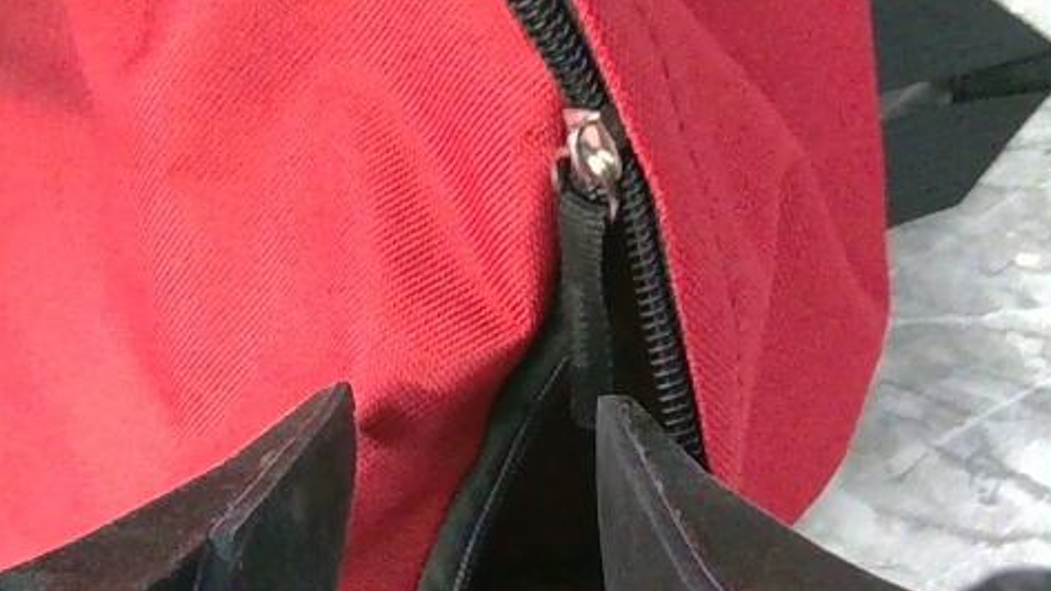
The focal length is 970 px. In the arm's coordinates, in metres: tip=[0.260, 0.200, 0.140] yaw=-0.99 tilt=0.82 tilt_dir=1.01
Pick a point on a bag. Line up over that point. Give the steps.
Bag: pixel (232, 83)
Where the gripper would land: (488, 402)
Gap right in the image ≈ -0.048 m
Gap up in the image ≈ 0.052 m
Image right, in the arm's axes = (cos(yaw), sin(yaw)) = (cos(-0.99), sin(-0.99)) = (0.549, -0.836)
Image up, in the arm's axes = (-sin(yaw), cos(yaw)) = (0.836, 0.549)
Move = gap right × image right + gap up × image up = -0.048 × (0.549, -0.836) + 0.052 × (0.836, 0.549) = (0.017, 0.069) m
Target = tip + move = (0.260, 0.200) + (0.017, 0.069) = (0.277, 0.269) m
Length of the move = √(0.017² + 0.069²) = 0.071 m
Lined up to begin with (within 0.02 m)? 0.071 ≥ 0.02, so no
